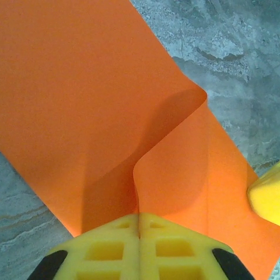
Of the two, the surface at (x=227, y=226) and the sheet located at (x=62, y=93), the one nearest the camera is the sheet located at (x=62, y=93).
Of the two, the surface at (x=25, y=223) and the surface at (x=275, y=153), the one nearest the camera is the surface at (x=25, y=223).
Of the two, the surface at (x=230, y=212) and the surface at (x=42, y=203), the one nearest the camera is the surface at (x=42, y=203).
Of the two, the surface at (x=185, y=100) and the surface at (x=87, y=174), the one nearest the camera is the surface at (x=87, y=174).
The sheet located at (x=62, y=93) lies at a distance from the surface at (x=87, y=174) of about 1.5 in.
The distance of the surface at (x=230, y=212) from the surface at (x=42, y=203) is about 3.8 in.
